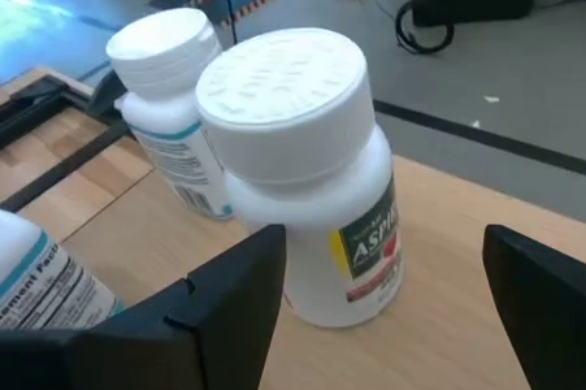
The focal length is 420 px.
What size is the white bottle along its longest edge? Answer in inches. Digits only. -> 4.0
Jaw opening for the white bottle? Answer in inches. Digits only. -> 1.8
